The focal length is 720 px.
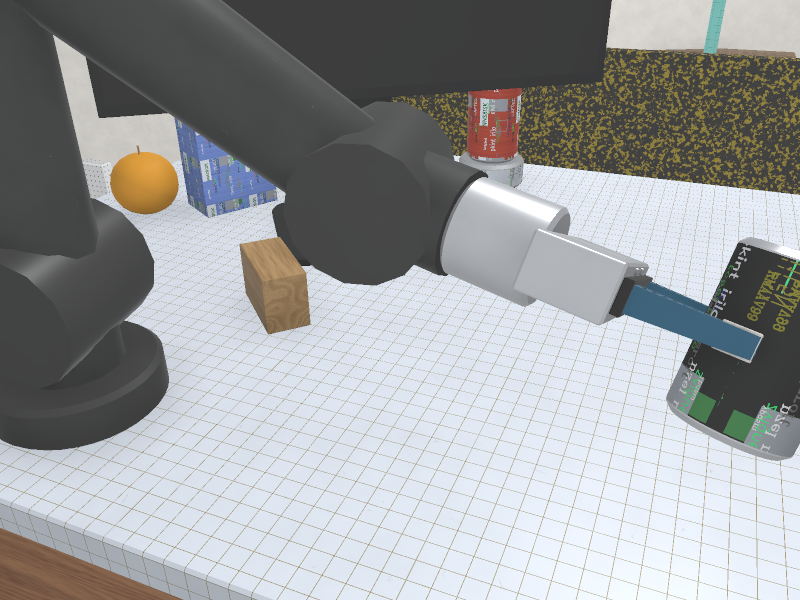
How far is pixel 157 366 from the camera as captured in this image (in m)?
0.538

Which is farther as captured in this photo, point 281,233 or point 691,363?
point 281,233

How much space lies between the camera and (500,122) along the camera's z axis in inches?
35.38

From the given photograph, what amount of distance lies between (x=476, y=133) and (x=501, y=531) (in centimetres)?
59.6

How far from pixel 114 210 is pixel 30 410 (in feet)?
0.498

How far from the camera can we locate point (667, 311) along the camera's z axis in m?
0.385

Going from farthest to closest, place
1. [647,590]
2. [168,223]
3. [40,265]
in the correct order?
[168,223] > [40,265] > [647,590]

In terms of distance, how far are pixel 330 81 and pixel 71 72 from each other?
8.603ft

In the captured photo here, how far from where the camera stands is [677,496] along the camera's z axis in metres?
0.457

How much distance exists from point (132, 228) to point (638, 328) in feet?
1.401

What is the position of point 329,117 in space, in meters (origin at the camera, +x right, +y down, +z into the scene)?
(-0.044, -0.115, 0.454)

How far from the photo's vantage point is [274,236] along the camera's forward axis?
0.822 metres

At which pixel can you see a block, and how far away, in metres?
(275,285), 0.616 metres

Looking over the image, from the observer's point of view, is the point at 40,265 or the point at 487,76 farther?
the point at 487,76

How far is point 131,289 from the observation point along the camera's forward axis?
0.523 metres

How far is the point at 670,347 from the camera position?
1.995 feet

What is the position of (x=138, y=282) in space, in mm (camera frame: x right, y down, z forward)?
(-192, -13, 531)

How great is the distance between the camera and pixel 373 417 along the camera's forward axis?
53.1 centimetres
